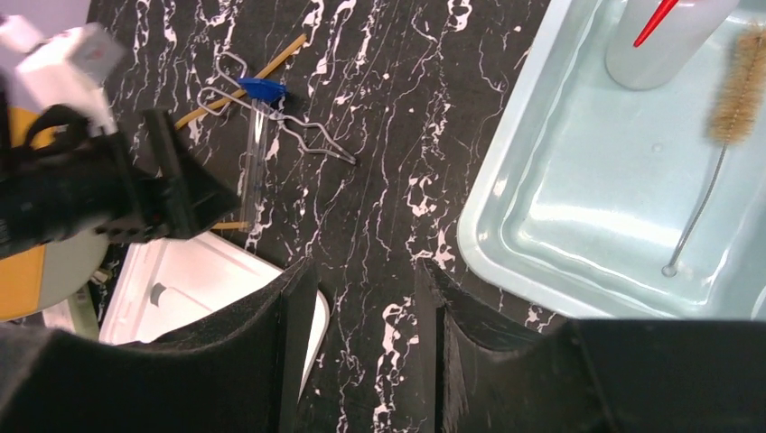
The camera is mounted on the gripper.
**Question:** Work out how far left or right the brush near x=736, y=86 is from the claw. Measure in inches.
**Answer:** right 11.3

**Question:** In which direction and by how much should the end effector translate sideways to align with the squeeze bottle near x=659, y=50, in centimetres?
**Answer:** right 20.6

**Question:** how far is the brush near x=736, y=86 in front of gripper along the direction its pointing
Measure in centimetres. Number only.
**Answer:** 18.9

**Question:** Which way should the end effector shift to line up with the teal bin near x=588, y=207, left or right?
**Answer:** right

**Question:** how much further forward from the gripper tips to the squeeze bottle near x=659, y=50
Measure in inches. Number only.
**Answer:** 7.2

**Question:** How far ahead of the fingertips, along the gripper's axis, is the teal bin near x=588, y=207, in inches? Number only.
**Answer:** 5.6

